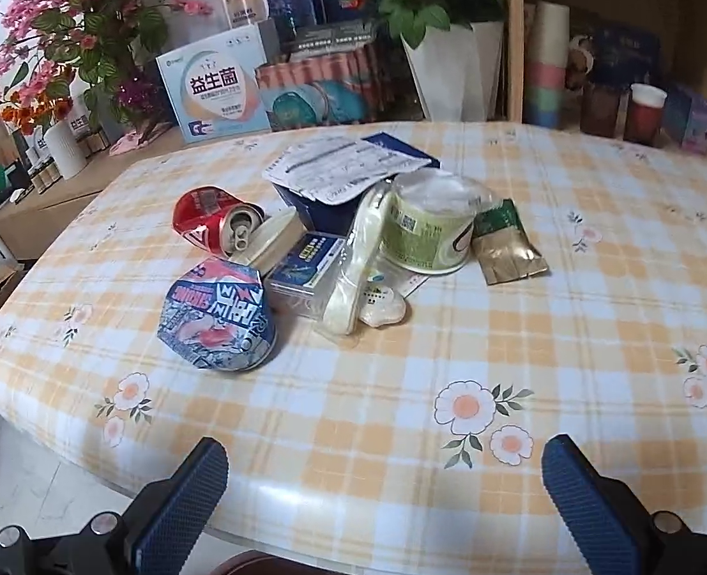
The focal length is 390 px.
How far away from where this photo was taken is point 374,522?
0.194 m

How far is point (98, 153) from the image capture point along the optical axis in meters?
1.119

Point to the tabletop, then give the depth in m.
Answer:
(578,331), 0.259 m

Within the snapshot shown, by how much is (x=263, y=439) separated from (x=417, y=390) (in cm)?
10.8

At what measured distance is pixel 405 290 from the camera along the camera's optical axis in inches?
12.52

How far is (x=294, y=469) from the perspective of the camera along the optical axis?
22.3cm

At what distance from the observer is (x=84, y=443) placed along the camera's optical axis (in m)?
0.266

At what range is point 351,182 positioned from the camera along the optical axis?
1.034 feet

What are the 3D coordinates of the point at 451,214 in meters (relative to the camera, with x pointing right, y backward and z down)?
(0.073, -0.287, -0.056)

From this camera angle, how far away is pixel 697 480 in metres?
0.155

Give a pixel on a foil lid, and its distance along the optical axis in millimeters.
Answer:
[439, 188], 306 millimeters

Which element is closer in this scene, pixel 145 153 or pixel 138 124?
pixel 145 153

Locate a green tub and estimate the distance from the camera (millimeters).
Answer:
[430, 229], 294 millimeters

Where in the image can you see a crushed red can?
(216,222)

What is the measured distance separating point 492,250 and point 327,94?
44.6 cm

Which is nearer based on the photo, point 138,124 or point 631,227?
point 631,227

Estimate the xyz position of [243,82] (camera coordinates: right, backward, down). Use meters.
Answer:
(-0.229, -0.706, -0.421)

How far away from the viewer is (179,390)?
0.284 m

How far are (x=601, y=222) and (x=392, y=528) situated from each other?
353 mm

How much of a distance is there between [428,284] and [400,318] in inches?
1.85

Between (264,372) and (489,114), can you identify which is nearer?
(264,372)
